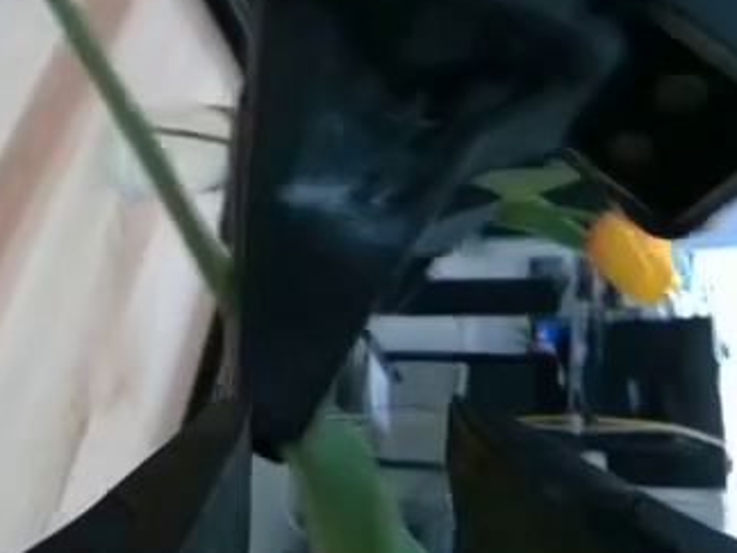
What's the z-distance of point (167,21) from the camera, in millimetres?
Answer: 495
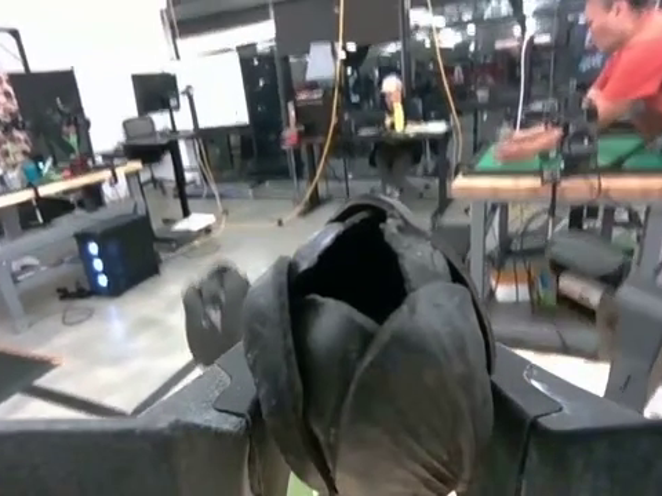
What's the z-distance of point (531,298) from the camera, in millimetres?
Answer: 1932
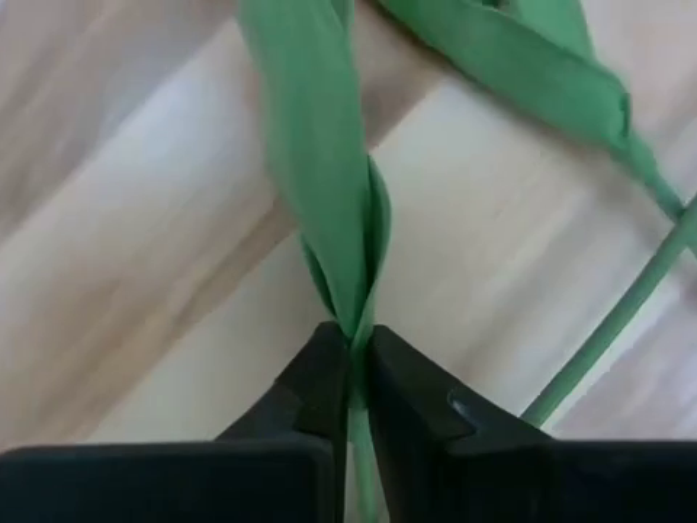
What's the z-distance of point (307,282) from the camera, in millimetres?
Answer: 112
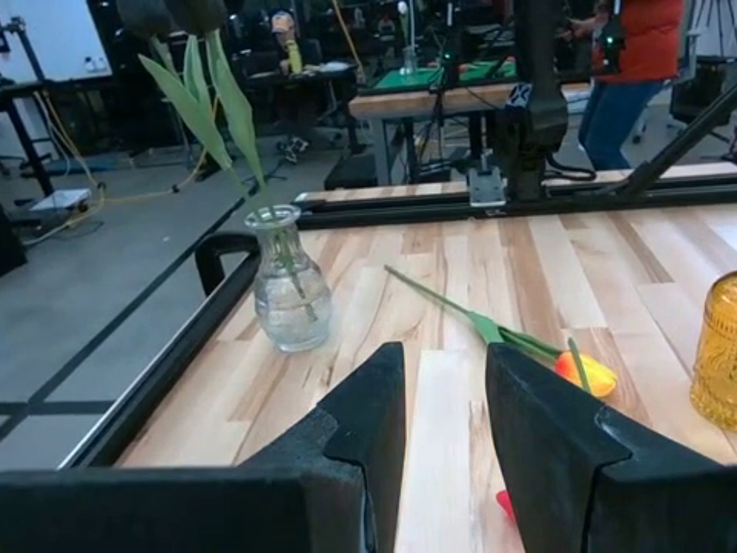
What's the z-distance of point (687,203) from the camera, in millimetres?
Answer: 671
